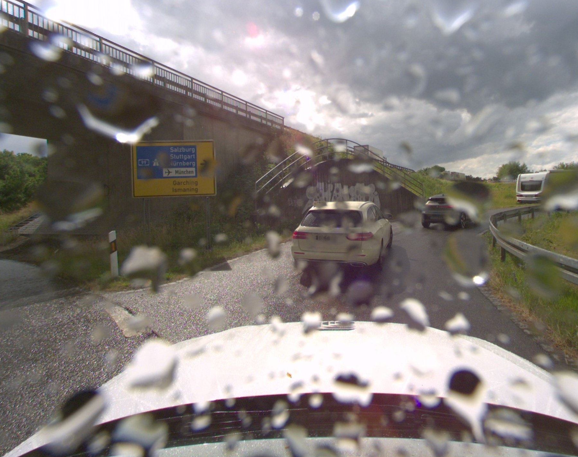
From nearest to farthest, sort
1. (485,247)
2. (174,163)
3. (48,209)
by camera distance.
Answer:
(485,247) < (174,163) < (48,209)

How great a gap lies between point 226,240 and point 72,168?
47.2 ft

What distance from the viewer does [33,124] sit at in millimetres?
15515

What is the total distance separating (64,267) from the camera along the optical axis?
910cm

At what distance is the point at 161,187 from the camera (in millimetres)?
10493

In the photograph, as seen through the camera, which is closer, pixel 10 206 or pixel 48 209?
pixel 48 209

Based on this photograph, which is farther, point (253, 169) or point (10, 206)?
point (10, 206)

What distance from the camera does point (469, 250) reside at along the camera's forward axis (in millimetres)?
8305

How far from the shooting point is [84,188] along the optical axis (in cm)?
1948

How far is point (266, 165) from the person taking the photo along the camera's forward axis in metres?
16.6

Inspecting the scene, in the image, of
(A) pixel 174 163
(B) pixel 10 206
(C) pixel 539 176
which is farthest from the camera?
(B) pixel 10 206

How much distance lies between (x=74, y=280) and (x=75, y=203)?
14.7 metres

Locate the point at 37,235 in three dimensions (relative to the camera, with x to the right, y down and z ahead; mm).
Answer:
(-13417, 279, 18773)

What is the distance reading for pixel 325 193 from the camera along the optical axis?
17307mm

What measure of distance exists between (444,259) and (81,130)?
1777 centimetres

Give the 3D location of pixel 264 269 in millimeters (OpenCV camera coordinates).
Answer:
(-490, 901, 7264)

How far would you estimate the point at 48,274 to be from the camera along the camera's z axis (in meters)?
9.38

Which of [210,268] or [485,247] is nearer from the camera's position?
[210,268]

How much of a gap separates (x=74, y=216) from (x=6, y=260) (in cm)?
889

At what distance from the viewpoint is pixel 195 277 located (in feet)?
22.5

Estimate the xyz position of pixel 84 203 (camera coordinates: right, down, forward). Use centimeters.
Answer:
(-1161, -151, 1954)

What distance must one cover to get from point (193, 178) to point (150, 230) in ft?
10.7

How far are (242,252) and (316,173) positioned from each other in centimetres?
860
